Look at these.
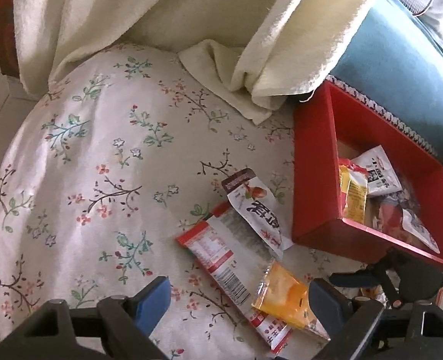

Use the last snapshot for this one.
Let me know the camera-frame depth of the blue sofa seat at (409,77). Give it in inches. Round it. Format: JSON {"value_in": 12}
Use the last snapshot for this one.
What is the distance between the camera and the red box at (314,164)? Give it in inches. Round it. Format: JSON {"value_in": 11}
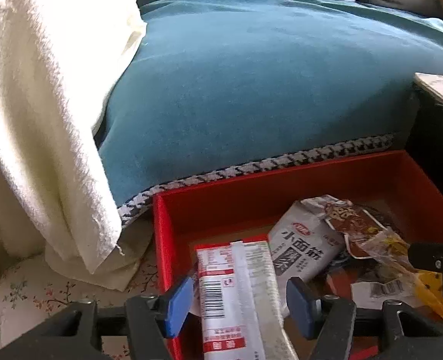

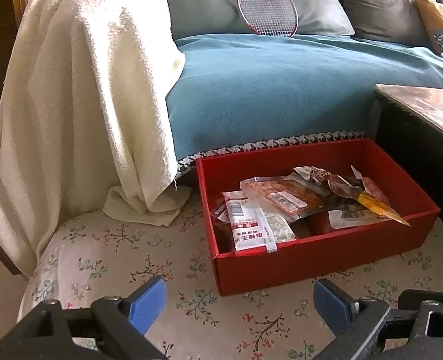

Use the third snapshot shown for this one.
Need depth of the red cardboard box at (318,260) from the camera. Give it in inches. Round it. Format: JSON {"value_in": 11}
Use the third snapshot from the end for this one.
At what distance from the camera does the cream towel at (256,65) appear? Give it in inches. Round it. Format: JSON {"value_in": 11}
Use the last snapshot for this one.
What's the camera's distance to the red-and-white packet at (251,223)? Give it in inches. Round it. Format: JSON {"value_in": 11}
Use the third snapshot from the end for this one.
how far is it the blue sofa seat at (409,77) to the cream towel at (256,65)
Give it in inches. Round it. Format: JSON {"value_in": 8}
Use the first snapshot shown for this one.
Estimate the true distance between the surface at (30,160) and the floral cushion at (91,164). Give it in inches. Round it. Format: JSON {"value_in": 2}
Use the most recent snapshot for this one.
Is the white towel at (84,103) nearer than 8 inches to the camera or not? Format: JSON {"value": false}
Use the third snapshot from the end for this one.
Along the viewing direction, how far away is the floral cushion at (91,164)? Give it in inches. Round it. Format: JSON {"value_in": 9}
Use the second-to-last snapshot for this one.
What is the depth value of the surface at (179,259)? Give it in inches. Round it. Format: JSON {"value_in": 11}
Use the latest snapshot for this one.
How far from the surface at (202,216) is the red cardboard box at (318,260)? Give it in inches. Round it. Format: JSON {"value_in": 7}
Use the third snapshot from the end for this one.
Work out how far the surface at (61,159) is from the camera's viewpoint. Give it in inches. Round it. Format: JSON {"value_in": 9}
